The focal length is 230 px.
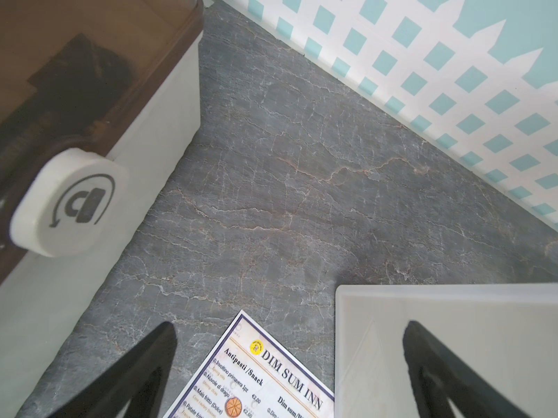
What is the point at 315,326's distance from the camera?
0.870 feet

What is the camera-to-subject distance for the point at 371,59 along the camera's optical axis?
38.6 cm

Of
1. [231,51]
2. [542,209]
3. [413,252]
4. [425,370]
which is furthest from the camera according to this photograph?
[542,209]

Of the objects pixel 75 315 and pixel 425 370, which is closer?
pixel 425 370

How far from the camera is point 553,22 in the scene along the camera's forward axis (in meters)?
0.262

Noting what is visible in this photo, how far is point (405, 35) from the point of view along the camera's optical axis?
1.112ft

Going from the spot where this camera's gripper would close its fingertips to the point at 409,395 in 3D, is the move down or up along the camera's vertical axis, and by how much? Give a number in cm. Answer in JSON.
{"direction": "down", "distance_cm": 7.8}

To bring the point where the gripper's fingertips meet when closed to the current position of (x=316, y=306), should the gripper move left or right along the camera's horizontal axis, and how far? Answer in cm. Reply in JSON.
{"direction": "right", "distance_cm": 4.0}

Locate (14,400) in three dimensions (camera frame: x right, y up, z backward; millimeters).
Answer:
(-184, -125, -173)

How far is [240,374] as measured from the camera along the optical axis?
0.766ft

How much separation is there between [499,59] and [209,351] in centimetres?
50.3

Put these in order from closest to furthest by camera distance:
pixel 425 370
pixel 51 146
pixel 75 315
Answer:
1. pixel 425 370
2. pixel 51 146
3. pixel 75 315

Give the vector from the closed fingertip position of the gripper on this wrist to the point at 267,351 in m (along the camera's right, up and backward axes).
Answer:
(-0.015, -0.089, -0.149)

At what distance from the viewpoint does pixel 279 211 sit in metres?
0.296

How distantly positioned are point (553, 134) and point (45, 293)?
62.2 centimetres

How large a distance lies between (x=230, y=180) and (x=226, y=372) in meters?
0.190

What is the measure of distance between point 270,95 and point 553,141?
455 millimetres

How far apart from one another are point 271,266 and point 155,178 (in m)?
0.149

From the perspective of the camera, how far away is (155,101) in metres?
0.157

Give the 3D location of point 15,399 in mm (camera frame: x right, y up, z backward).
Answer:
(-183, -124, -173)

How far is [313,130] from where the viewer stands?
13.70 inches

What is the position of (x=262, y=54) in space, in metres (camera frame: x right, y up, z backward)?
(-0.026, 0.231, -0.367)

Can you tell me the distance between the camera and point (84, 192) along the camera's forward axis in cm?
11.7

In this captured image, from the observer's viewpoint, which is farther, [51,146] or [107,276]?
[107,276]

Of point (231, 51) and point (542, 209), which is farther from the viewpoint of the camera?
point (542, 209)

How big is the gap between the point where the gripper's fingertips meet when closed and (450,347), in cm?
11.9

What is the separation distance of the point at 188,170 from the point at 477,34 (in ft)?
1.368
